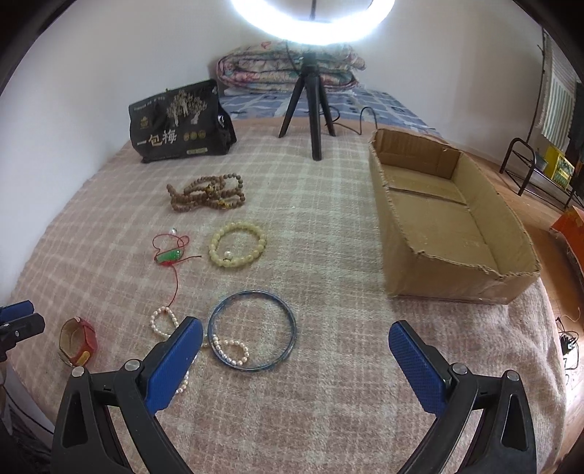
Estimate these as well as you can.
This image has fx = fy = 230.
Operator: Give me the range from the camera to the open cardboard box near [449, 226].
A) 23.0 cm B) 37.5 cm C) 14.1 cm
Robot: A) 23.0 cm
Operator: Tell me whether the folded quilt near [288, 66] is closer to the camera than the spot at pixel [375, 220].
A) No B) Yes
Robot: A) No
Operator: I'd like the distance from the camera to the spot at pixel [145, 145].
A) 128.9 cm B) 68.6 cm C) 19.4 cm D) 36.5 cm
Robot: D) 36.5 cm
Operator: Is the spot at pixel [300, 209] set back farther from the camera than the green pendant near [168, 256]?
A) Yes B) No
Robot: A) Yes
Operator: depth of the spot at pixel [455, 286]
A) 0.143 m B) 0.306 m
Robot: A) 0.143 m
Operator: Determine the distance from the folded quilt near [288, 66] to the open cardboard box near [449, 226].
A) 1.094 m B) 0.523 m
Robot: A) 1.094 m
